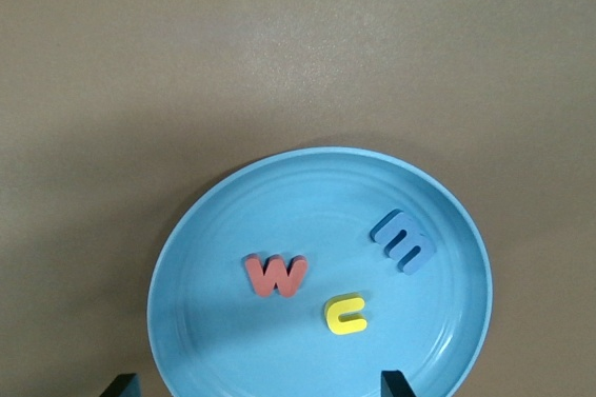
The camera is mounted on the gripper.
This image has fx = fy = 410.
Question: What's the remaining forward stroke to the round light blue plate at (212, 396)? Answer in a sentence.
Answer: The along-axis distance from the fingertips to the round light blue plate at (212, 396) works out to 8.0 cm.

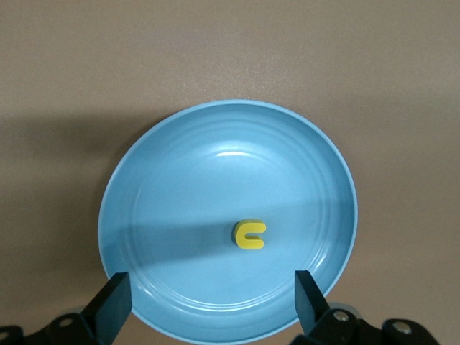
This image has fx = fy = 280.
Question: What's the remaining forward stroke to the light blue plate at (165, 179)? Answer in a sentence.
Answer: The along-axis distance from the fingertips to the light blue plate at (165, 179) works out to 5.1 cm.

